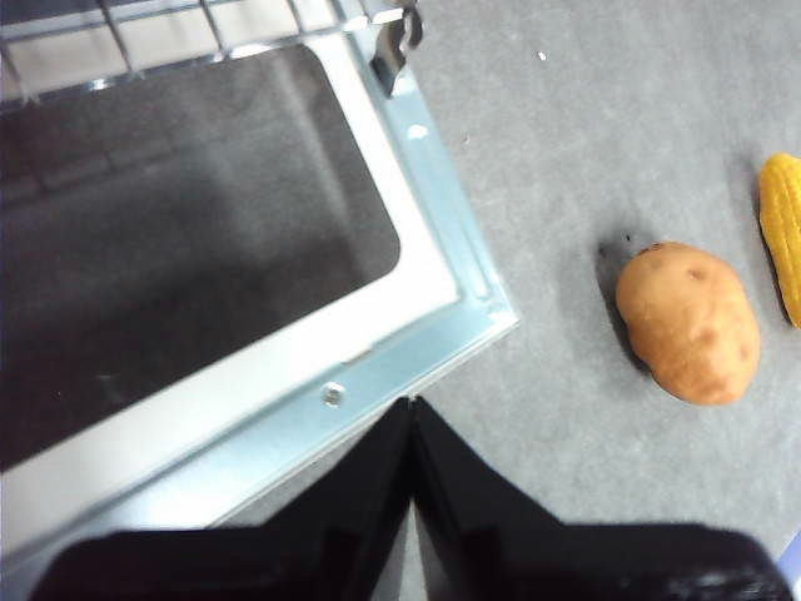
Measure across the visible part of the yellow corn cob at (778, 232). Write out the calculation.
Physical span: about 10.1 cm
Edge pixels: (778, 153), (778, 293)
Span in pixels = 293 - 153 = 140 px
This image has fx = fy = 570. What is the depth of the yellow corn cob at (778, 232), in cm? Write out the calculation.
Depth = focal length * physical span / span in pixels = 570 * 10.1 / 140 = 41.1 cm
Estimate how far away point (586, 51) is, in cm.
33.2
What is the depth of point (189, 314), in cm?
21.3
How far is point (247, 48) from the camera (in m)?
0.20
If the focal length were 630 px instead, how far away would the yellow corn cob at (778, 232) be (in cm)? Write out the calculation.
Depth = focal length * physical span / span in pixels = 630 * 10.1 / 140 = 45.5 cm
